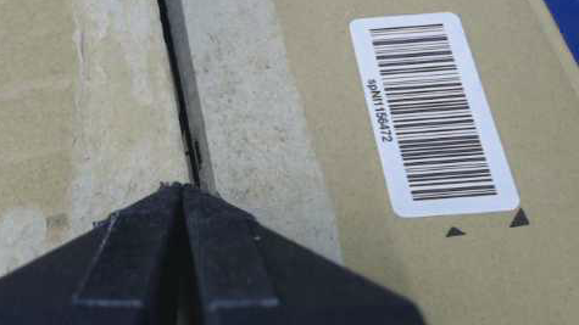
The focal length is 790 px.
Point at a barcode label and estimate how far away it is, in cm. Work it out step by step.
Position in the image: (427, 110)
Edge pixels: (373, 129), (487, 102)
Apparent size = √((487 - 373)² + (129 - 102)²) = 117 px
Physical size ≈ 2.7 cm
Distance from the camera = focal length · physical size / apparent size = 790 · 2.7 / 117 = 18.2 cm
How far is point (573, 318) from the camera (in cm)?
15.5
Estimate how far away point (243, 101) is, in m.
0.188
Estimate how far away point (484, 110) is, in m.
0.181
